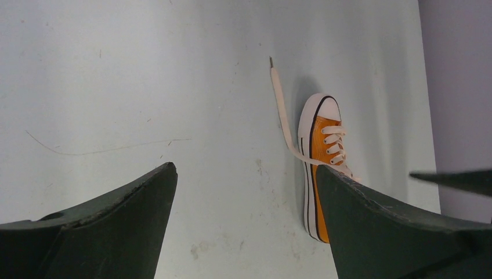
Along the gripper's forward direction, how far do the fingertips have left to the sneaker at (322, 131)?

Roughly 0.183 m

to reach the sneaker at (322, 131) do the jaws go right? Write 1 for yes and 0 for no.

1

